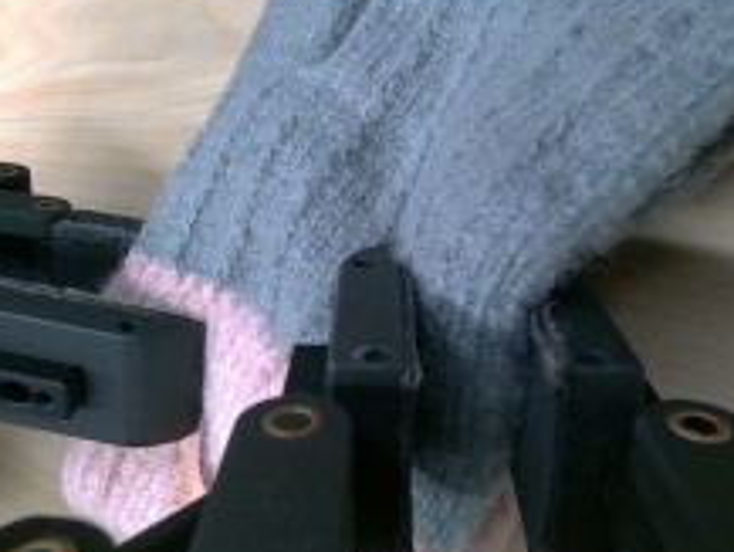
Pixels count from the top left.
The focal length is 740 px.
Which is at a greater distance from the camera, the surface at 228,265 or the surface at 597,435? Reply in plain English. The surface at 228,265 is further away.
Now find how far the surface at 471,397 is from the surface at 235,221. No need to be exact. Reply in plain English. Close to 4 centimetres.
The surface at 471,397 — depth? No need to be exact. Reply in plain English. 9 centimetres, roughly.
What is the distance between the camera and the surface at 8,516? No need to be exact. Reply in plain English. The surface at 8,516 sits about 22 centimetres away.
